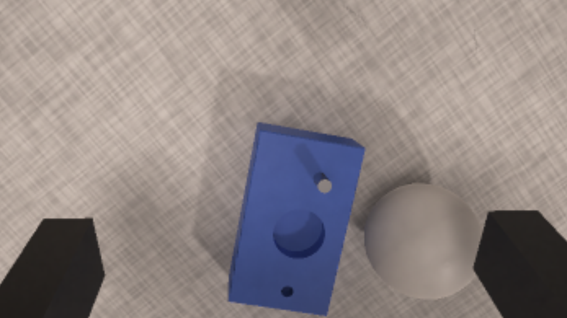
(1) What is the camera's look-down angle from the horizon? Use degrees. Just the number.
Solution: 76
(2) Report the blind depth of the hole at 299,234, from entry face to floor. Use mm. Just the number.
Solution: 7
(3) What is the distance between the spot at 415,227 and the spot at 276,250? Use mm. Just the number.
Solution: 51
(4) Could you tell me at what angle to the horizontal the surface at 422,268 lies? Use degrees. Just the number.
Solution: 22
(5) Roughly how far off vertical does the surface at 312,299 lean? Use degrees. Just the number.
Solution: 90
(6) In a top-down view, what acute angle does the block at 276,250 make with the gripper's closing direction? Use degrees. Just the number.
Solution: 79
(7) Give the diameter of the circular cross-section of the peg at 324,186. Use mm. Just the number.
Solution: 5
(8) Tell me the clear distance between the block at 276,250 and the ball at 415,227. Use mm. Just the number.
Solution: 8
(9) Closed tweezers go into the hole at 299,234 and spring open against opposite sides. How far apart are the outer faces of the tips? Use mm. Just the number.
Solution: 20
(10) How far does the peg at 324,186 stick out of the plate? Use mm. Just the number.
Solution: 10
